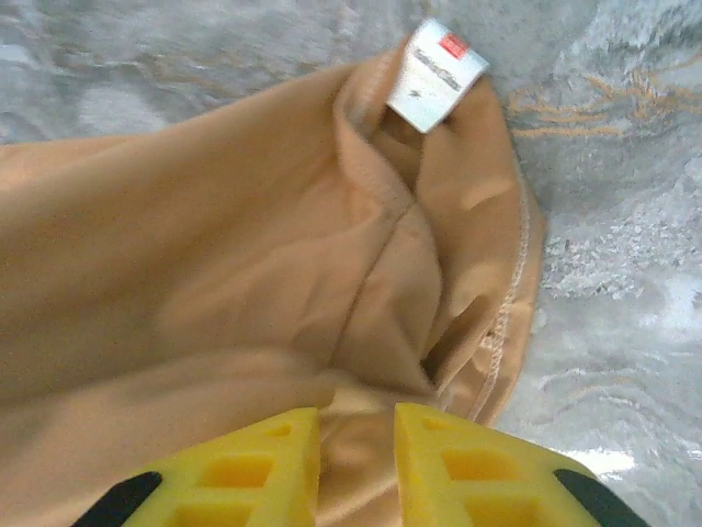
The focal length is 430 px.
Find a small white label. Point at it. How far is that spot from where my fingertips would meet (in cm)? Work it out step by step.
Where the fingertips would meet: at (357, 426), depth ~ 9.3 cm
Small white label: at (440, 70), depth ~ 14.2 cm
Forward = object depth - fingertip depth = 14.2 - 9.3 = 4.9 cm
Right of the fingertips ~ 2.8 cm
Down from the fingertips ~ -10.0 cm
Straight-line distance = sqrt(forward**2 + right**2 + down**2) = sqrt(4.9**2 + 2.8**2 + (-10.0)**2) = 11.5 cm
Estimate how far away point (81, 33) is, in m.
0.24
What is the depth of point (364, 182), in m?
0.14
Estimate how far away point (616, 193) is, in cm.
13.7
